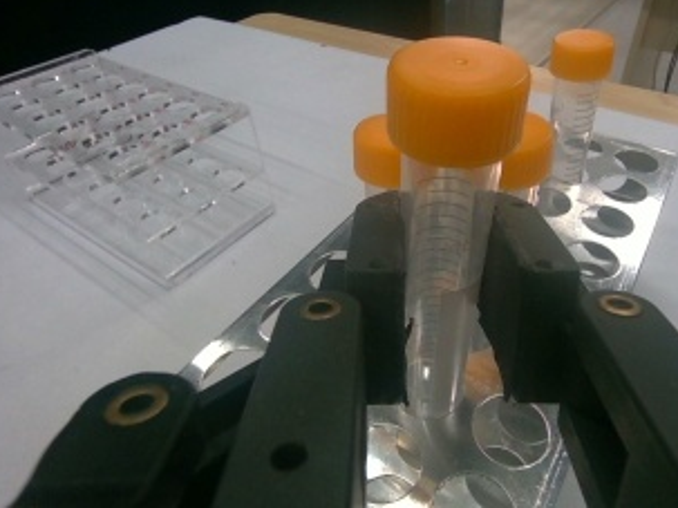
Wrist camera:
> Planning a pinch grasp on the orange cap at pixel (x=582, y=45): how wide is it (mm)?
19 mm
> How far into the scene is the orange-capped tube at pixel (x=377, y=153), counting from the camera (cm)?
10.4 cm
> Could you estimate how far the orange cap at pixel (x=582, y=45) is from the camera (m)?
0.162 m
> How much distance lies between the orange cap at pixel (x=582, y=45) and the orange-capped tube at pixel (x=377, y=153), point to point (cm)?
9.9 cm
